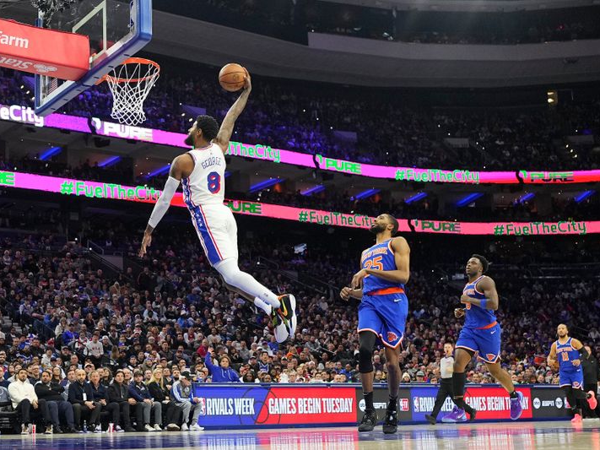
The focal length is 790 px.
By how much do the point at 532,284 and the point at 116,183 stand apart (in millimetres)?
20997

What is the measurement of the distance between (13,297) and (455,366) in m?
16.0

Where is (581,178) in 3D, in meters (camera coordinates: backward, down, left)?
(-40.23, -2.37, -14.32)

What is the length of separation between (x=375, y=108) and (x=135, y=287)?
69.5 ft

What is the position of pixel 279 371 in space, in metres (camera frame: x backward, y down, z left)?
(-19.47, 3.59, 0.50)

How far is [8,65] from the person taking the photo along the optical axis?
36.2 feet

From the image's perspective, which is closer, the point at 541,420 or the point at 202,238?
the point at 202,238

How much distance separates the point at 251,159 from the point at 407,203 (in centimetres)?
1135

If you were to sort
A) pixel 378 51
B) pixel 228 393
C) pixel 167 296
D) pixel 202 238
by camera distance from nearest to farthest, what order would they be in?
pixel 202 238, pixel 228 393, pixel 167 296, pixel 378 51

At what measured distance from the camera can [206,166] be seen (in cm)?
736

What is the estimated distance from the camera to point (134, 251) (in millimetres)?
30879

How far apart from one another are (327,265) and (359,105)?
11.5 m

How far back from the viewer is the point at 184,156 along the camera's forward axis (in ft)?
23.7

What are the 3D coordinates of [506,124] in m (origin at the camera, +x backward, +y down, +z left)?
(-44.88, -5.70, -11.74)

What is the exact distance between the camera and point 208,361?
17334 millimetres

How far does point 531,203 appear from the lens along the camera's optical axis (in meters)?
44.6

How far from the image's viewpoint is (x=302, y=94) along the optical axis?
4325cm

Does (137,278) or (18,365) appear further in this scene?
(137,278)

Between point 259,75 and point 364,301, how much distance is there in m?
34.7

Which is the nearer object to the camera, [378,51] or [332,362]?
[332,362]

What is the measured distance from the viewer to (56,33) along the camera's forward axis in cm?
1111

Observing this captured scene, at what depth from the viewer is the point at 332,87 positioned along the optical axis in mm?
44202

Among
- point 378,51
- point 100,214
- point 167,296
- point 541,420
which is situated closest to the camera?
point 541,420
